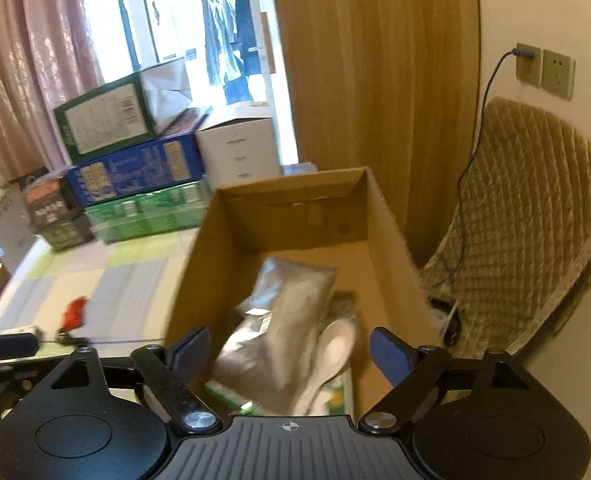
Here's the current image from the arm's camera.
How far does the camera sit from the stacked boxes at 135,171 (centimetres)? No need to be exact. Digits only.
50
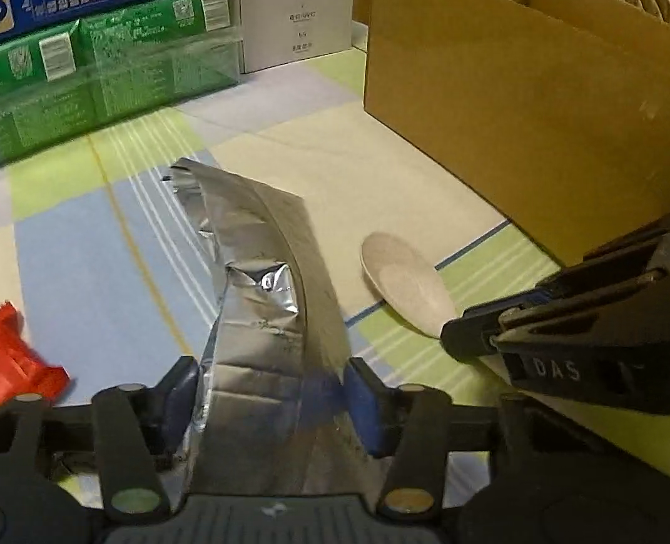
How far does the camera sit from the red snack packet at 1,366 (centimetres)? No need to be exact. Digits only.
16
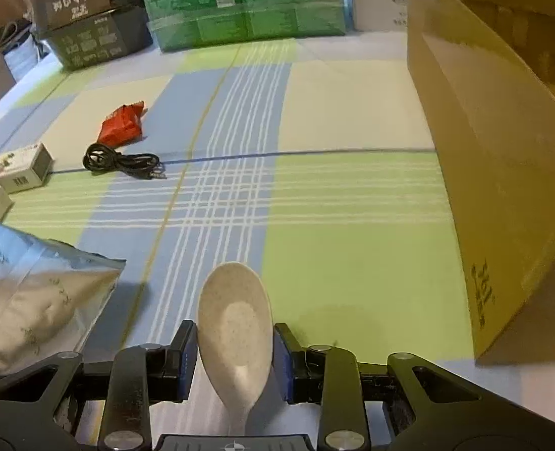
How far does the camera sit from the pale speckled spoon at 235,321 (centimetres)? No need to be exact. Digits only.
15
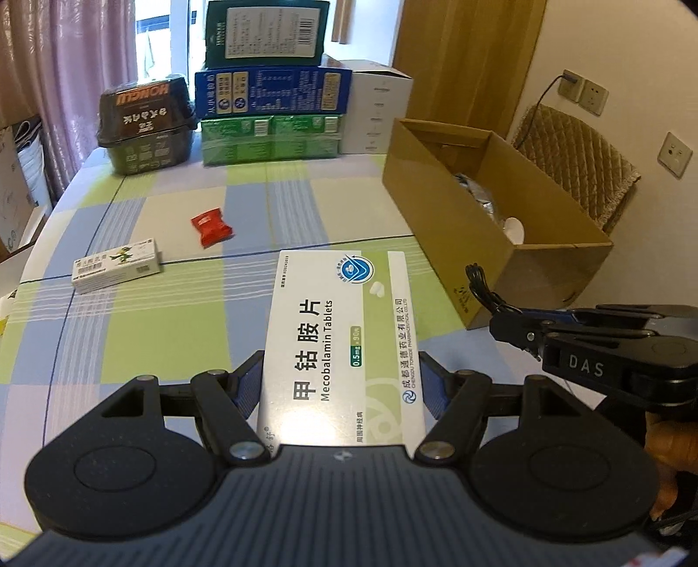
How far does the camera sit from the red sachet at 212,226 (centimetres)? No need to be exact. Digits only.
42
